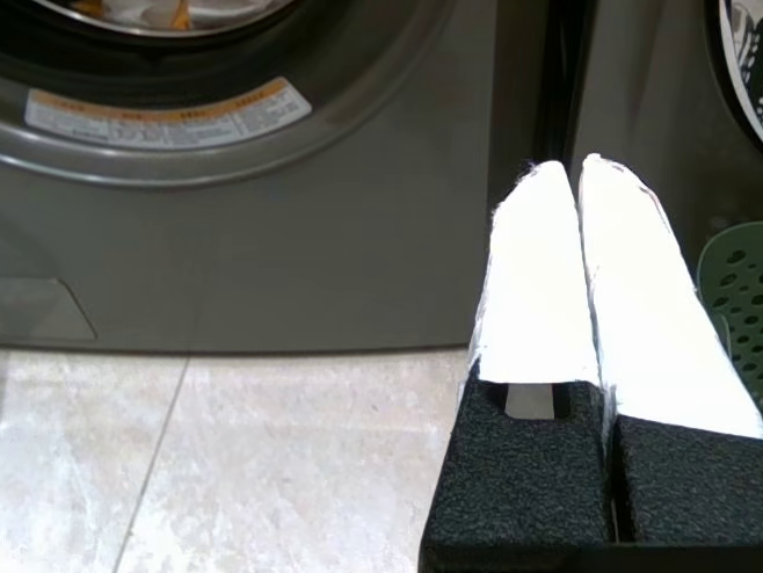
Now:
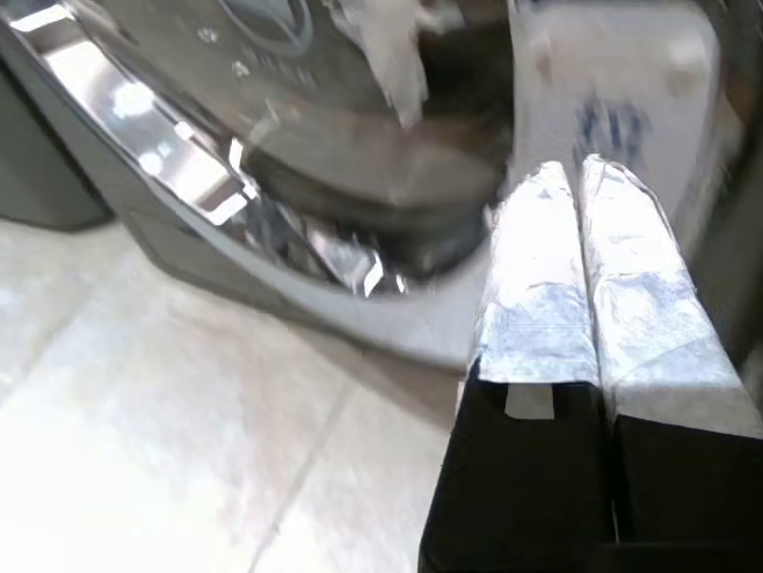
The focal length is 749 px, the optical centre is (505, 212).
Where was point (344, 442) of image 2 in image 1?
[182, 441]
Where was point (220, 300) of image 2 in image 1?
[24, 355]
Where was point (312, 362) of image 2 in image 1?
[135, 384]
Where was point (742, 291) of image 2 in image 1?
[491, 184]
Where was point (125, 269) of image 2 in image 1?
out of view
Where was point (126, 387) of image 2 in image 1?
out of view
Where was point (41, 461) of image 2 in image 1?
out of view
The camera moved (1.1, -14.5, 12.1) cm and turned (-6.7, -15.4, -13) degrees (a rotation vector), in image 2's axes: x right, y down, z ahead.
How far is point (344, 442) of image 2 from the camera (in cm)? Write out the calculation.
Match in image 1: (182, 441)
Lens distortion: small
Without the rotation = (182, 441) rotated by (6.7, 15.4, 13) degrees = (375, 286)
Parallax in y = 286 - 442 = -156 px
Pixels from centre = 286 - 212 = 74 px
Depth = (focal length * move down - pixels from centre * move ahead) / parallax = (749 * (-14.5) - 74 * 12.1) / (-156) = (-10860.5 - 895.4) / (-156) = -11755.9 / (-156) = 75.4 cm
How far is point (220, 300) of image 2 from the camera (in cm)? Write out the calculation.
Match in image 1: (24, 355)
Lens distortion: small
Without the rotation = (24, 355) rotated by (6.7, 15.4, 13) degrees = (265, 178)
Parallax in y = 178 - 300 = -122 px
Pixels from centre = 178 - 212 = -34 px
Depth = (focal length * move down - pixels from centre * move ahead) / parallax = (749 * (-14.5) - (-34) * 12.1) / (-122) = (-10860.5 - (-411.4)) / (-122) = -10449.1 / (-122) = 85.6 cm
